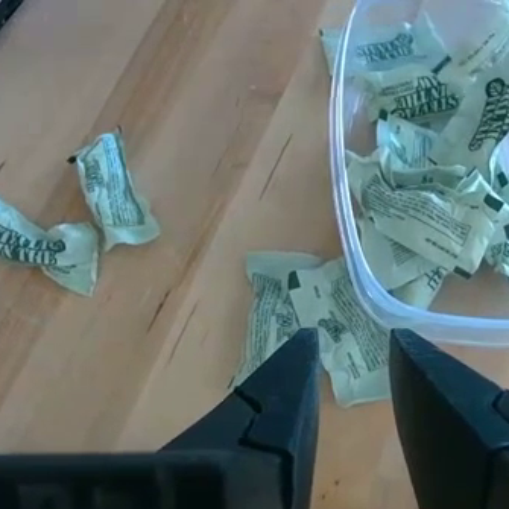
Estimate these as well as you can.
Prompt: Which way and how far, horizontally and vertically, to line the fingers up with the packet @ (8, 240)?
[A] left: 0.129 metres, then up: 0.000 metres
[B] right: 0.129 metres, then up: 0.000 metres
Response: A

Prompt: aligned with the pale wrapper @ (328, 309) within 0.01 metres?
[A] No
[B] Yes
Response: A

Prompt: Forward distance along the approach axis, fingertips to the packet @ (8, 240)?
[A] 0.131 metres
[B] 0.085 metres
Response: B

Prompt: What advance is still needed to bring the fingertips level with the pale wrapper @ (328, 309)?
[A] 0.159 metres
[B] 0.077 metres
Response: B

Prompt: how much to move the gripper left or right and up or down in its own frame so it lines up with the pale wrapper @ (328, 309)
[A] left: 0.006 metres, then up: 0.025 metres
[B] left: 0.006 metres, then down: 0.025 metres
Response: B

